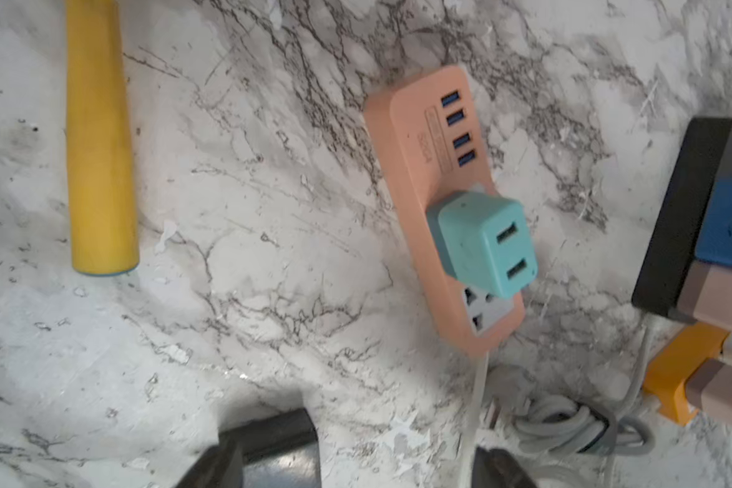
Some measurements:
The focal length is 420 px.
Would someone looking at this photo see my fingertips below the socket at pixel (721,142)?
Yes.

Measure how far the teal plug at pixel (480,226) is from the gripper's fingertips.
Something like 12.0 cm.

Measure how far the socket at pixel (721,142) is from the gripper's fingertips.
Something like 38.8 cm.

